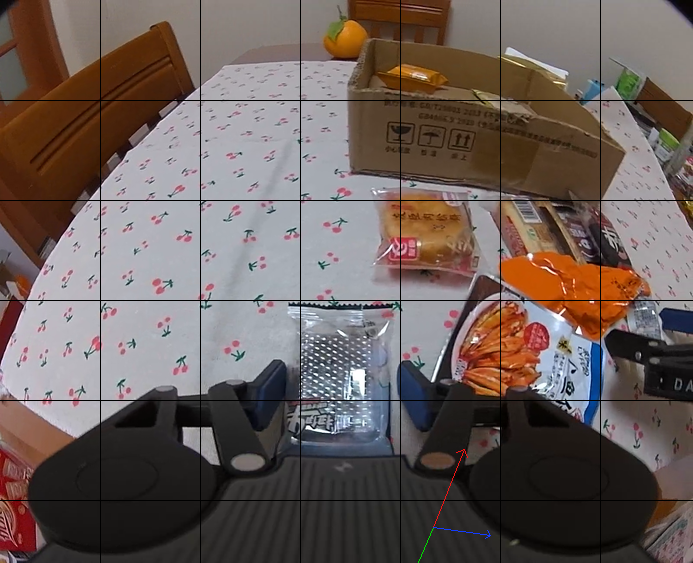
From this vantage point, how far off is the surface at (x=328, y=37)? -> In this image, the depth of the surface at (x=328, y=37) is roughly 434mm.
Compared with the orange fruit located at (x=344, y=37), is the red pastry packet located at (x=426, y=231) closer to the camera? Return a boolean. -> True
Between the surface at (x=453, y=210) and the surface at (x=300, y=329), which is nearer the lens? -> Out of the surface at (x=300, y=329) and the surface at (x=453, y=210), closest to the camera is the surface at (x=300, y=329).
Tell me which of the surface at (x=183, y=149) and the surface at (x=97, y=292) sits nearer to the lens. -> Of the surface at (x=97, y=292) and the surface at (x=183, y=149), the one nearer the lens is the surface at (x=97, y=292).
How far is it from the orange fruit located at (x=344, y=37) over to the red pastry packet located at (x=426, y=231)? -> In the real scene, the orange fruit located at (x=344, y=37) and the red pastry packet located at (x=426, y=231) are separated by 462mm, point to point.
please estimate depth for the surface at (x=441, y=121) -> Along the camera's viewing axis, the surface at (x=441, y=121) is 205mm out.
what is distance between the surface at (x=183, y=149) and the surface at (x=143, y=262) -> In the real scene, the surface at (x=183, y=149) and the surface at (x=143, y=262) are separated by 157mm, point to point.
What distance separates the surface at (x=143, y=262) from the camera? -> The distance between the camera and the surface at (x=143, y=262) comes out to 204mm.
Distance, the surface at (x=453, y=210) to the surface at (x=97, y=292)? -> The distance of the surface at (x=453, y=210) from the surface at (x=97, y=292) is about 263mm.
